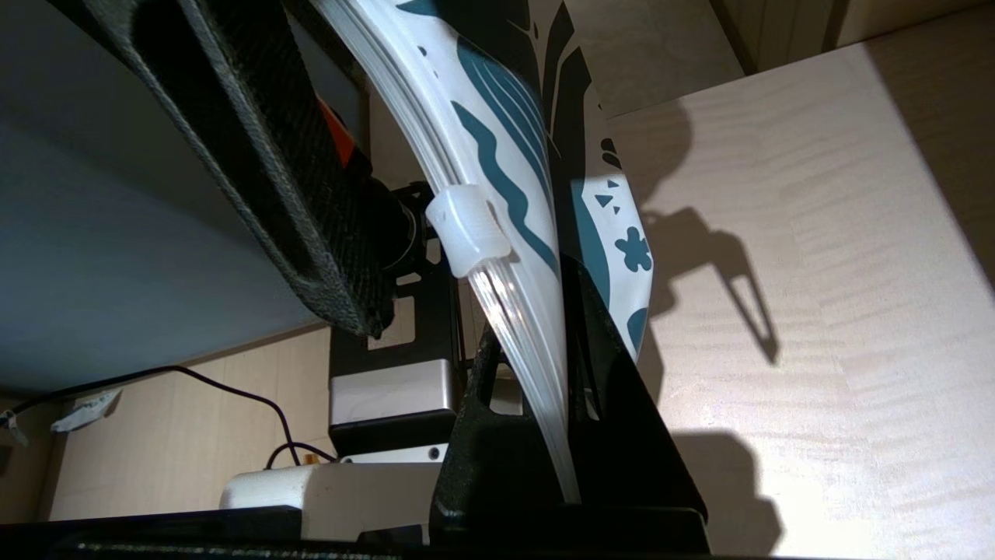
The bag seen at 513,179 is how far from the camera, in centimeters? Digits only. 7.7
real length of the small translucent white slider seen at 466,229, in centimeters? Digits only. 1.2
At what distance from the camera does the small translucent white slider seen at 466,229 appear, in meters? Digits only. 0.066
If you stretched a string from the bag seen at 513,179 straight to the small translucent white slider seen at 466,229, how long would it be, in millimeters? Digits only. 16
